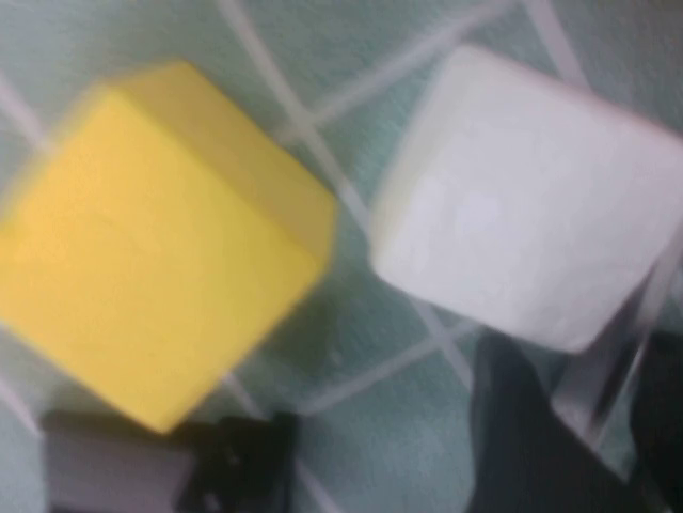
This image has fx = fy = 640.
> Tell me the distance from the camera to point (577, 179).
1. 13.9 cm
2. 8.1 cm
3. 2.7 cm
4. 4.7 cm
2
> Tell me the distance from the camera to point (90, 462).
1. 12.7 cm
2. 19.7 cm
3. 30.4 cm
1
> Tell me the distance from the camera to point (350, 383).
1. 12.5 cm
2. 54.7 cm
3. 26.2 cm
4. 6.0 cm
1
> Tell me the distance from the camera to point (261, 313).
1. 13.4 cm
2. 8.0 cm
2
> Tell me the distance from the camera to point (538, 217).
1. 8.3 cm
2. 14.7 cm
1
